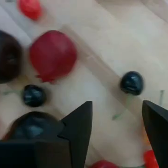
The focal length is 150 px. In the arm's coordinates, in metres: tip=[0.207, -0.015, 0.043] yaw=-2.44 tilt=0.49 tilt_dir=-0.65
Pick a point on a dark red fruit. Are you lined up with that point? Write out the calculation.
Dark red fruit: pixel (53, 55)
Where the gripper would land: (121, 106)
Offset right in the picture ≈ -0.059 m
Offset up in the picture ≈ 0.046 m
Picture right, in the arm's axes = (cos(yaw), sin(yaw)) = (cos(-2.44), sin(-2.44)) = (-0.764, -0.645)
Picture up, in the arm's axes = (-sin(yaw), cos(yaw)) = (0.645, -0.764)
Move = offset right · picture right + offset up · picture up = -0.059 · (-0.764, -0.645) + 0.046 · (0.645, -0.764) = (0.075, 0.003) m
Goal = tip + move = (0.207, -0.015) + (0.075, 0.003) = (0.282, -0.012) m
Length of the move = √(0.075² + 0.003²) = 0.075 m
Lined up (within 0.02 m)? 0.075 ≥ 0.02, so no
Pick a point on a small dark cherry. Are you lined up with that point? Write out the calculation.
Small dark cherry: pixel (131, 83)
Where the gripper would land: (121, 106)
Offset right in the picture ≈ 0.011 m
Offset up in the picture ≈ 0.024 m
Picture right, in the arm's axes = (cos(yaw), sin(yaw)) = (cos(-2.44), sin(-2.44)) = (-0.764, -0.645)
Picture up, in the arm's axes = (-sin(yaw), cos(yaw)) = (0.645, -0.764)
Move = offset right · picture right + offset up · picture up = 0.011 · (-0.764, -0.645) + 0.024 · (0.645, -0.764) = (0.007, -0.025) m
Goal = tip + move = (0.207, -0.015) + (0.007, -0.025) = (0.214, -0.040) m
Length of the move = √(0.007² + (-0.025)²) = 0.026 m
Lined up (within 0.02 m)? 0.026 ≥ 0.02, so no
